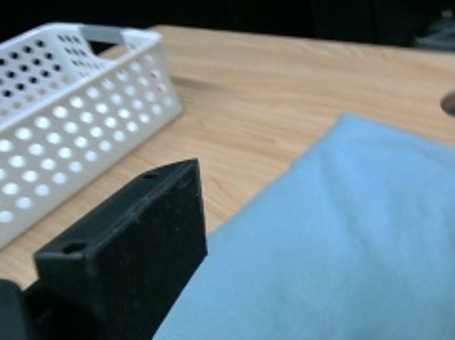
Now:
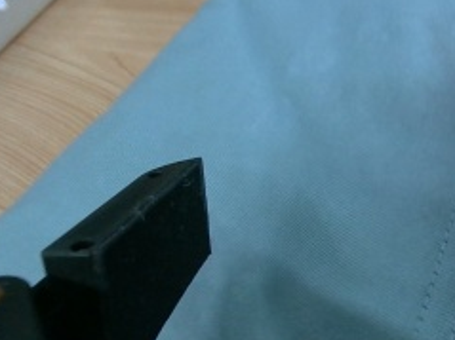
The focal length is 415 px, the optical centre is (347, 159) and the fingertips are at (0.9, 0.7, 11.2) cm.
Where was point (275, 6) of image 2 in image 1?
[348, 177]
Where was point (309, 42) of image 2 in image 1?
[372, 206]
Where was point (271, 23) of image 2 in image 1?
[346, 188]
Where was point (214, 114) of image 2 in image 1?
[307, 240]
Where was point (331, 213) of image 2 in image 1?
[386, 306]
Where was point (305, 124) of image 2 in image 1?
[370, 255]
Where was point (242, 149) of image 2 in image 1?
[328, 263]
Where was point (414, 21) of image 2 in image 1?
[434, 207]
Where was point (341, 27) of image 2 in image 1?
[391, 200]
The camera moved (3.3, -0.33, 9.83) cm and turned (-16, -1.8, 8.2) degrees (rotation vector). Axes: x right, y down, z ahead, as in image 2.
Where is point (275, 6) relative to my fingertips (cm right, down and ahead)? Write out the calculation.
In image 1: (348, 177)
Lens distortion: small
Corrected for the turn = (348, 177) rotated by (16, 1.8, -8.2) degrees = (355, 58)
Shift in x = 355 - 275 = 80 px
Pixels from centre = 355 - 347 = 8 px
Depth = (focal length * move right - pixels from centre * move ahead) / shift = (415 * 3.3 - 8 * 9.83) / 80 = (1369.5 - 78.64) / 80 = 1290.86 / 80 = 16.1 cm
Right of the camera = (x - centre x) * depth / focal length = (275 - 347) * 16.1 / 415 = -2.8 cm
Down from the camera = (y - centre y) * depth / focal length = (6 - 159) * 16.1 / 415 = -5.9 cm
From the fingertips = (right, down, depth) - fingertips = (-2.8, -5.9, 16.1) - (0.9, 0.7, 11.2) = (-3.7, -6.6, 4.9) cm
Between the fingers? no
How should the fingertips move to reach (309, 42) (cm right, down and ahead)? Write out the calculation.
In image 1: (372, 206)
Lens distortion: small
Corrected for the turn = (372, 206) rotated by (16, 1.8, -8.2) degrees = (384, 85)
Shift in x = 384 - 309 = 75 px
Pixels from centre = 384 - 347 = 37 px
Depth = (focal length * move right - pixels from centre * move ahead) / shift = (415 * 3.3 - 37 * 9.83) / 75 = (1369.5 - 363.71) / 75 = 1005.79 / 75 = 13.4 cm
Right of the camera = (x - centre x) * depth / focal length = (309 - 347) * 13.4 / 415 = -1.2 cm
Down from the camera = (y - centre y) * depth / focal length = (42 - 159) * 13.4 / 415 = -3.8 cm
From the fingertips = (right, down, depth) - fingertips = (-1.2, -3.8, 13.4) - (0.9, 0.7, 11.2) = (-2.1, -4.5, 2.2) cm
Between the fingers? no
